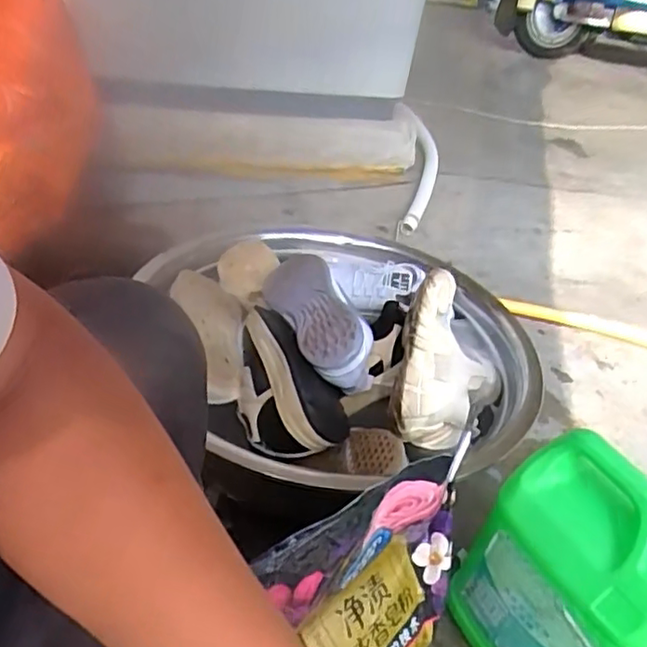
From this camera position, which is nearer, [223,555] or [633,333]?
[223,555]

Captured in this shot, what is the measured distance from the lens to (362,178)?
1451mm

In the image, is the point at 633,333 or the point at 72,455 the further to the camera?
the point at 633,333

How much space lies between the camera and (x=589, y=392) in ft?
3.643

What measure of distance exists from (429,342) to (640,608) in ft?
1.095

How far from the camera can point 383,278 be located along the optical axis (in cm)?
93.2

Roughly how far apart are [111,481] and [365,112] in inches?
56.71

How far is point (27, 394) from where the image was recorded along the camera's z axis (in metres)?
0.275

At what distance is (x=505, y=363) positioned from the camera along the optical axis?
2.916 ft

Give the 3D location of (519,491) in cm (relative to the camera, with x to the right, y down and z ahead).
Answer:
(18.8, 16.1, 60.4)

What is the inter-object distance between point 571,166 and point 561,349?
75.8 cm

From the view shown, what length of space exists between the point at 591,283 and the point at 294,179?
28.03 inches

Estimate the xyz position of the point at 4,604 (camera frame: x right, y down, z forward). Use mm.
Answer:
(-155, 137, 306)

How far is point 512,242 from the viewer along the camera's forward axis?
151.2 cm

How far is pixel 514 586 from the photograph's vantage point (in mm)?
603

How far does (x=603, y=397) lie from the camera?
1108 mm

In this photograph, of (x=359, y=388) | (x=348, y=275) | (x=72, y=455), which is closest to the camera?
(x=72, y=455)

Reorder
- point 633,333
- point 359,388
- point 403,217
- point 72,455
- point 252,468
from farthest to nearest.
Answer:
1. point 403,217
2. point 633,333
3. point 359,388
4. point 252,468
5. point 72,455

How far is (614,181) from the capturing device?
1804 millimetres

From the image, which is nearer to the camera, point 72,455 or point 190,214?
point 72,455

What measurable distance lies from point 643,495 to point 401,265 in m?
0.497

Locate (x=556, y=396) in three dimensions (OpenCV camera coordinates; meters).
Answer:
(0.410, 0.128, 1.107)

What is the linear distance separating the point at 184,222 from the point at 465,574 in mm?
935
